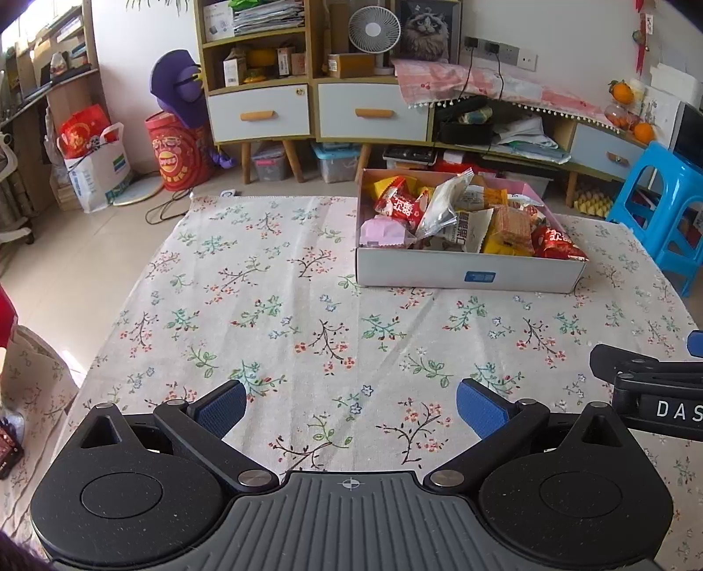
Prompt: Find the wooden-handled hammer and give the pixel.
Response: There isn't a wooden-handled hammer in this view.

Prompt: How far from the camera would you say the pink pack is?
Response: Around 28.5 centimetres

Prompt: Is a floral tablecloth in the frame? Answer yes or no.
Response: Yes

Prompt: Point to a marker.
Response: I don't see a marker.

Prompt: How far back from the lens is the spot at (180, 89)?
Response: Around 89.6 centimetres

Prompt: At what distance from the camera does the white cardboard box near (466, 275) appear?
Response: Around 31.0 centimetres

